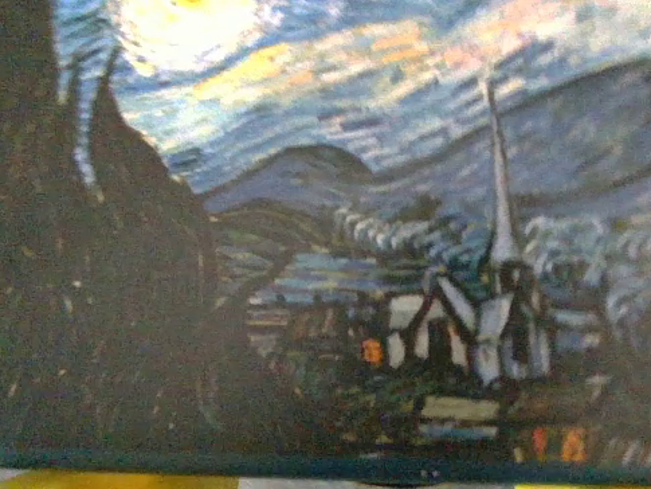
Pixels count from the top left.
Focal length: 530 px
Find the gripper displacement, left-right and up-down in the camera view, that aligns it with the box at pixel (384, 196).
=> right 0.1 cm, then up 5.1 cm
